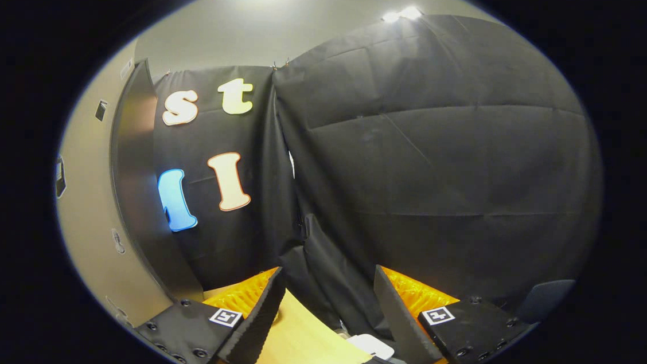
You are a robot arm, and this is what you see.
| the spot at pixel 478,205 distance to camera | 37.4 cm. |
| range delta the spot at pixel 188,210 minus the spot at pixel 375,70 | 10.7 cm. |
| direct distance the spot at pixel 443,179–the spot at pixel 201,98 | 113.6 cm. |
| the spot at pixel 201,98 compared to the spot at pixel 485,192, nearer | The spot at pixel 485,192. |
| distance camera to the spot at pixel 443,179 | 43.9 cm. |
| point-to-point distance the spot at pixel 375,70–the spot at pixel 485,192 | 57.6 cm. |
